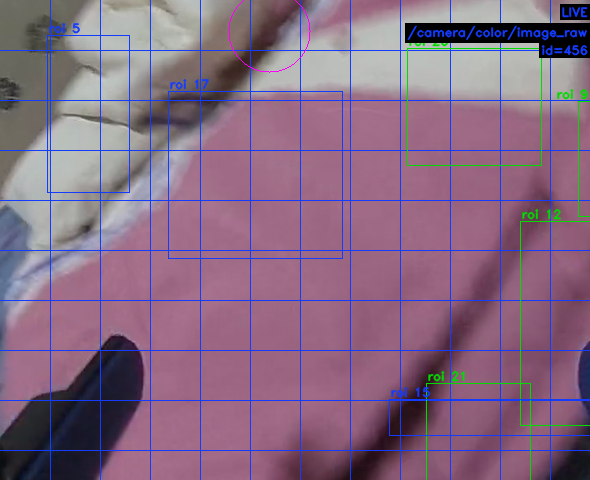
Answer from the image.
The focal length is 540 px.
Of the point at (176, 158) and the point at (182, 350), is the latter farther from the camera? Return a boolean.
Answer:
False
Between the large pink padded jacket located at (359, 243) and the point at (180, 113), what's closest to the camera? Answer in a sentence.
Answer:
From the camera's viewpoint, the closer of the large pink padded jacket located at (359, 243) and the point at (180, 113) is the large pink padded jacket located at (359, 243).
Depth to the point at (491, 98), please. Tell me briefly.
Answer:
The depth at the point at (491, 98) is 20.3cm.
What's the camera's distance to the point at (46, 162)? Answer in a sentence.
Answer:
The picture puts the point at (46, 162) at a depth of 45.7cm.
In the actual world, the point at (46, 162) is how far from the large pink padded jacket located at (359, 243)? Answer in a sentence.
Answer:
The distance from the point at (46, 162) to the large pink padded jacket located at (359, 243) is 37.6cm.
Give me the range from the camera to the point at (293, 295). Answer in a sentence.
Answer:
The picture puts the point at (293, 295) at a depth of 19.2cm.
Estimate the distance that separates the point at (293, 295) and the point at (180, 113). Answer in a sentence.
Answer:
The distance separating the point at (293, 295) and the point at (180, 113) is roughly 26.8cm.
